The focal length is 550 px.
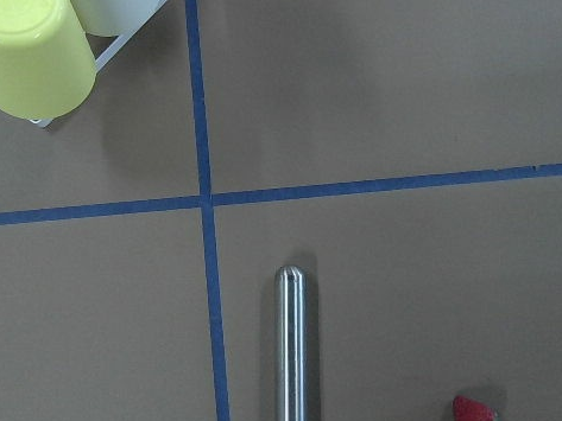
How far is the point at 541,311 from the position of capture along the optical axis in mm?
441

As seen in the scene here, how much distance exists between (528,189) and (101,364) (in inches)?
14.41

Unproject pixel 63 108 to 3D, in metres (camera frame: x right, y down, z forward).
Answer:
(-0.144, -0.068, 0.360)

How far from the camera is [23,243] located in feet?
1.43

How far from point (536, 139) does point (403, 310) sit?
17.6 centimetres

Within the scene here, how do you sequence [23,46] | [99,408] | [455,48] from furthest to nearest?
[455,48] > [99,408] > [23,46]

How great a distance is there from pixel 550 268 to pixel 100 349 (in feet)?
1.18

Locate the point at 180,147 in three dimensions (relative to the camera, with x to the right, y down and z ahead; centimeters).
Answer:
(-8.2, -5.1, 44.7)

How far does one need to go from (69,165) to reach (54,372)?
0.17 m

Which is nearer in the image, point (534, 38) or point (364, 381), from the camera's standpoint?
point (364, 381)

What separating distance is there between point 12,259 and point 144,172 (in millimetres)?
126

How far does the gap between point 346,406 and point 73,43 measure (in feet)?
1.06

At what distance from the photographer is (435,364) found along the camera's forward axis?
43.5 cm

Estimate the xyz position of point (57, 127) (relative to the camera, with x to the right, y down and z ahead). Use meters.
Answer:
(-0.183, -0.068, 0.446)

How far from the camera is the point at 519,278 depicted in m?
0.44

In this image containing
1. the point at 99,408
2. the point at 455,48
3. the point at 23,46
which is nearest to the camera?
the point at 23,46

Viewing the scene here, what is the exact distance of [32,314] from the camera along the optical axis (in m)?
0.43

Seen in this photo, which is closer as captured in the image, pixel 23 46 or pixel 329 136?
pixel 23 46

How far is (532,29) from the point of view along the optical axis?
46.2 centimetres

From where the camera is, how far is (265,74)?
1.489ft

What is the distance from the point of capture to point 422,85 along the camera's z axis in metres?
0.46

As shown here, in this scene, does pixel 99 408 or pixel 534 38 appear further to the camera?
pixel 534 38

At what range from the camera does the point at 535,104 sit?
456mm
